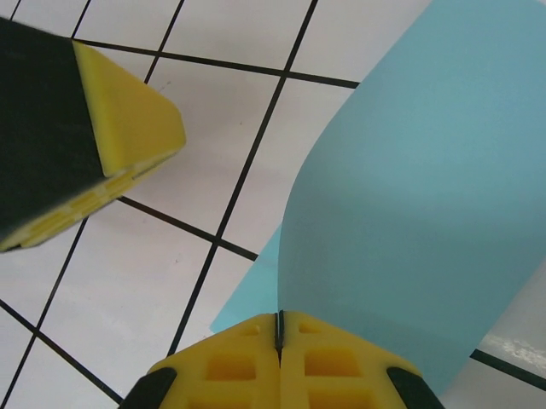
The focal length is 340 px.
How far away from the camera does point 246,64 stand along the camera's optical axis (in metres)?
0.20

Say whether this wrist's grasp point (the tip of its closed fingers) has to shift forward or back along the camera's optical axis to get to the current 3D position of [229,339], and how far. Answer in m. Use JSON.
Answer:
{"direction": "back", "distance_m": 0.018}

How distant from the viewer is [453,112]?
0.493ft

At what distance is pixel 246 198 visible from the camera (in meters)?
0.18

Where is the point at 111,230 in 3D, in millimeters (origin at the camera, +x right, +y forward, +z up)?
(-101, 211, -14)

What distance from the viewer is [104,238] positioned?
21.1 cm

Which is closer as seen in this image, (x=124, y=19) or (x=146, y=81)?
(x=146, y=81)

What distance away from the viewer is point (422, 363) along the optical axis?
0.13 m

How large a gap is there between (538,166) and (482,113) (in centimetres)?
3.1

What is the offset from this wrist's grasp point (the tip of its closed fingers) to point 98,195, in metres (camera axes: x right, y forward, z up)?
(-0.054, 0.007, 0.038)

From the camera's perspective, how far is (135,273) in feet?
0.65

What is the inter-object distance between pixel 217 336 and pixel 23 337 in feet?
0.70

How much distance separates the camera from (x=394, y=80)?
0.540 ft

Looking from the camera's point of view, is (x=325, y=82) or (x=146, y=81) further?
(x=146, y=81)

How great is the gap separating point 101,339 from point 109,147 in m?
0.15

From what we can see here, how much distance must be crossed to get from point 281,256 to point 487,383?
0.10 metres

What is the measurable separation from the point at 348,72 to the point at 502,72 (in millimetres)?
68

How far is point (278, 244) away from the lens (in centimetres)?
16.8

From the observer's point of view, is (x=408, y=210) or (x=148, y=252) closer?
(x=408, y=210)

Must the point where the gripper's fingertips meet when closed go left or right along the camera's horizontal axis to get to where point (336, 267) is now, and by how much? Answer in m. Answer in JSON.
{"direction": "right", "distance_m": 0.027}

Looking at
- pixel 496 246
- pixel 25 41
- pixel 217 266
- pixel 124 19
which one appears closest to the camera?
pixel 25 41

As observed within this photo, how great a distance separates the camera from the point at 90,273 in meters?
0.21

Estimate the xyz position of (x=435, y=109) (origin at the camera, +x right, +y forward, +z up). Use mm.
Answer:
(75, 154, 45)

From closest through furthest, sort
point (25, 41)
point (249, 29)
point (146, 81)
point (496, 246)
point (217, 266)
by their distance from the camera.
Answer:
point (25, 41)
point (496, 246)
point (217, 266)
point (249, 29)
point (146, 81)

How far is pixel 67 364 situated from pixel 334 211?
7.20 inches

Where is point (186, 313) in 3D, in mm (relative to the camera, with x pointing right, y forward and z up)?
(-46, 178, -56)

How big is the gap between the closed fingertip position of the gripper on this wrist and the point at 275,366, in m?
0.03
